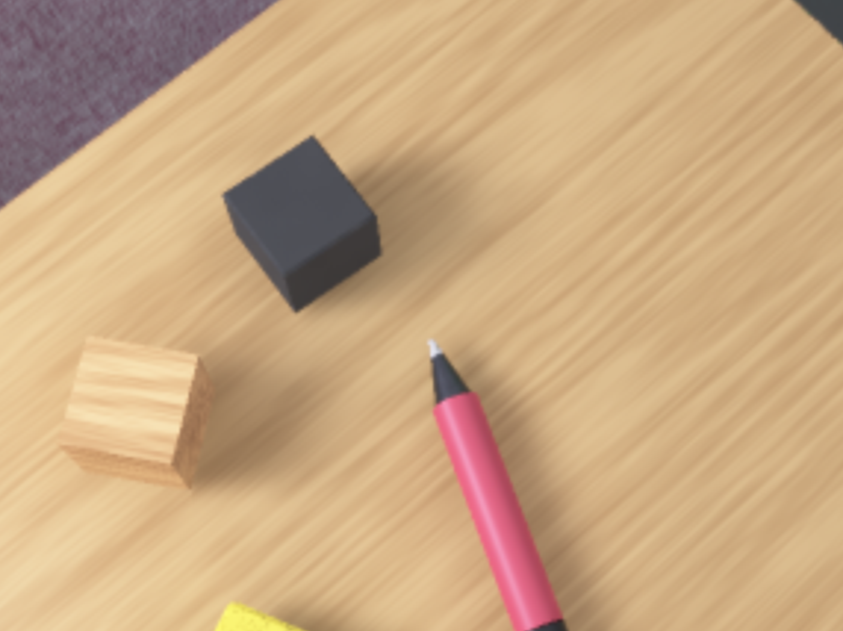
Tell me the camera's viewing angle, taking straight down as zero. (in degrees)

20

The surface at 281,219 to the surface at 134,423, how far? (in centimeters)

9.3

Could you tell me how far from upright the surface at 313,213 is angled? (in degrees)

90

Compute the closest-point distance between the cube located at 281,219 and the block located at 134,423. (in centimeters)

4.2

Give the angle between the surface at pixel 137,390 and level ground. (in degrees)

0

